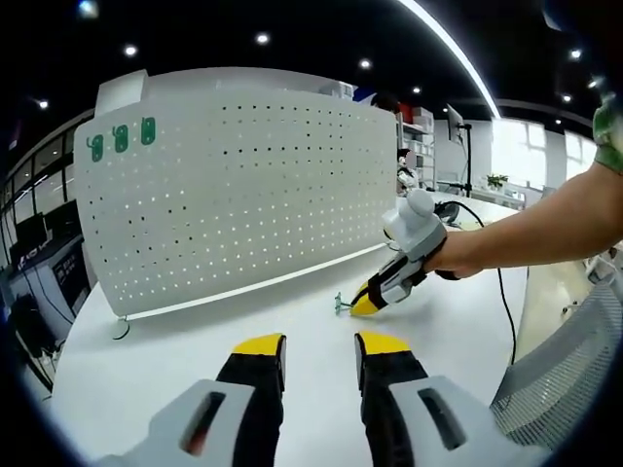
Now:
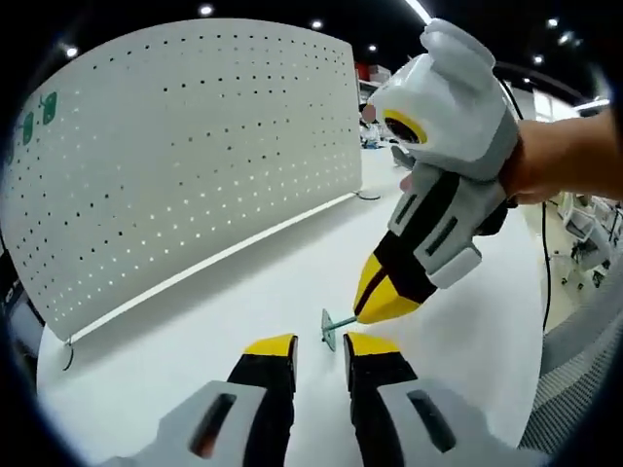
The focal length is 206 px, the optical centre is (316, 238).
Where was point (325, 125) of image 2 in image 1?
[369, 189]
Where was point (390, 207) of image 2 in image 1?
hidden
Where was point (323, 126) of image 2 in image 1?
[367, 190]
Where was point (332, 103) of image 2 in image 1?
[376, 171]
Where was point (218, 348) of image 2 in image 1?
hidden
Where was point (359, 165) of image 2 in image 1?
hidden
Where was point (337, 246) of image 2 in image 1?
hidden
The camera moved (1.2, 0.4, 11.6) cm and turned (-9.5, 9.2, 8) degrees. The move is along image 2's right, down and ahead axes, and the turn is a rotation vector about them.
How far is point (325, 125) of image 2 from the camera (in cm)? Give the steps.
Match in image 1: (369, 189)
Lens distortion: too large to triangulate
Depth by eye ≈ 33.9 cm
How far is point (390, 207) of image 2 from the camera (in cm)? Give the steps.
Match in image 1: hidden, so can't triangulate
Depth by eye ≈ 38.5 cm
